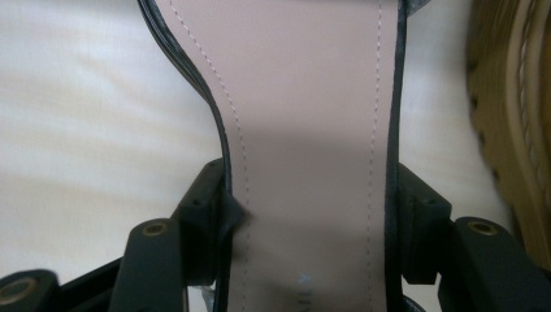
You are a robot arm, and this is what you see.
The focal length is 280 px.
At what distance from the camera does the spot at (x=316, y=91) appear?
6.9 cm.

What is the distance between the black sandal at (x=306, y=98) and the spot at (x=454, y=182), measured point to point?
12.2 cm.

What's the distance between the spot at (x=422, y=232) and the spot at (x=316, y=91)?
4.2 cm.

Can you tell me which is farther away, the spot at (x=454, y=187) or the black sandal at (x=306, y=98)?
The spot at (x=454, y=187).

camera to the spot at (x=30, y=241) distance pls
16.4 cm.

